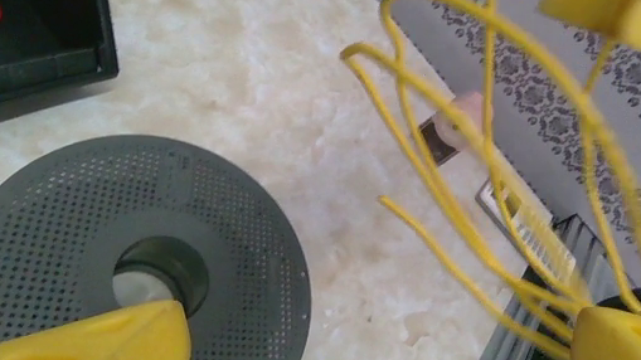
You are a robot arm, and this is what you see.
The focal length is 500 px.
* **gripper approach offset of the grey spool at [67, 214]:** 16cm.
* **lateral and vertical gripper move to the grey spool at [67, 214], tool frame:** Left by 18cm; down by 8cm.
